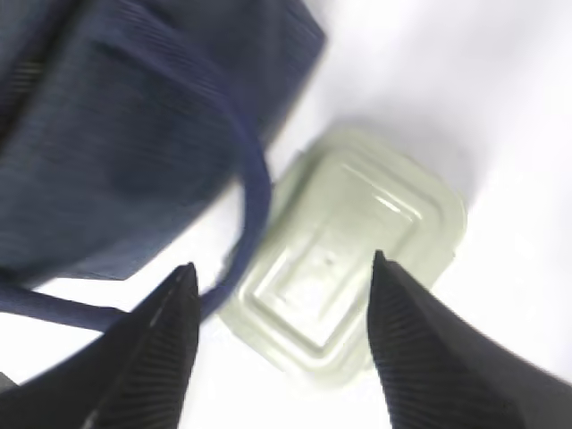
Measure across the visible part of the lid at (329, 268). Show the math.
True span ≈ 14.4 cm
Edges: (264, 357), (410, 159)
Apparent span = √((410 − 264)² + (357 − 159)²) = 246 px
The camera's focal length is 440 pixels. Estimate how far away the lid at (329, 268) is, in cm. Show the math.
Distance = focal length × true span ÷ apparent span = 440 × 14.4 ÷ 246 = 25.8 cm
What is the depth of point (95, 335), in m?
0.354
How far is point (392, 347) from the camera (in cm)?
10.0
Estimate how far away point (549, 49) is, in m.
0.282
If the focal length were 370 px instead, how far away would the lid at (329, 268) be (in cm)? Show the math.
Distance = focal length × true span ÷ apparent span = 370 × 14.4 ÷ 246 = 21.7 cm
